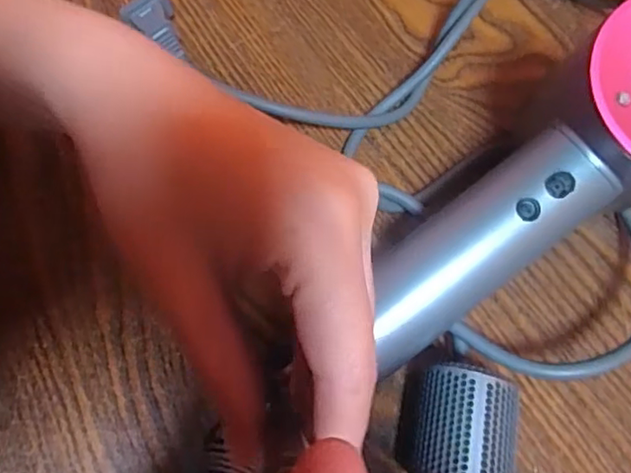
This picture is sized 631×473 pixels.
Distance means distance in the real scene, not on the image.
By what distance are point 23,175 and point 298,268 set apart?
0.182 meters

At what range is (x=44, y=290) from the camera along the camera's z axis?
25.4 centimetres

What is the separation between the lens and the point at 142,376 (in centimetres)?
25.0

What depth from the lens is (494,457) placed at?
0.737 feet

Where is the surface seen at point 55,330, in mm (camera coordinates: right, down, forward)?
(-115, 41, 251)

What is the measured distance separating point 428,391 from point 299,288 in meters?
0.126

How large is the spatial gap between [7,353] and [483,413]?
19.7 cm

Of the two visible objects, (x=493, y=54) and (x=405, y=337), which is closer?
(x=405, y=337)

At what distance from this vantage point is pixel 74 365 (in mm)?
248

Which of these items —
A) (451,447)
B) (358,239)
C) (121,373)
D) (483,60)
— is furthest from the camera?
(483,60)

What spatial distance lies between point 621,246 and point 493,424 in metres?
0.131

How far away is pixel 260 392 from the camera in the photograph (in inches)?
5.93

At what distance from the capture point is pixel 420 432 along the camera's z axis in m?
0.235

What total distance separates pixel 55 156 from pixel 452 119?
206 millimetres

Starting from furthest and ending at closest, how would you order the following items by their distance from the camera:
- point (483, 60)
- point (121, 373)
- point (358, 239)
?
point (483, 60) → point (121, 373) → point (358, 239)

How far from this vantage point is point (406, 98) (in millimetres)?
302

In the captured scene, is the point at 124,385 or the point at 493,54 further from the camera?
the point at 493,54

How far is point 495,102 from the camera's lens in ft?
1.046

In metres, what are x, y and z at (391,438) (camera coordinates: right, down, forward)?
(0.032, 0.084, 0.258)

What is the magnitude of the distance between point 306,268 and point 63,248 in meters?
0.170

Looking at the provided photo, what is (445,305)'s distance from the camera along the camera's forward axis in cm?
23.3

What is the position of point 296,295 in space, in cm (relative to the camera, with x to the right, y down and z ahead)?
(-0.5, 1.3, 13.4)
